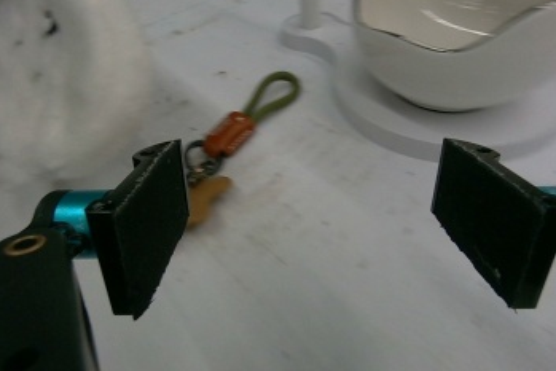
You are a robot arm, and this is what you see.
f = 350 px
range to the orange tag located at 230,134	9 in.
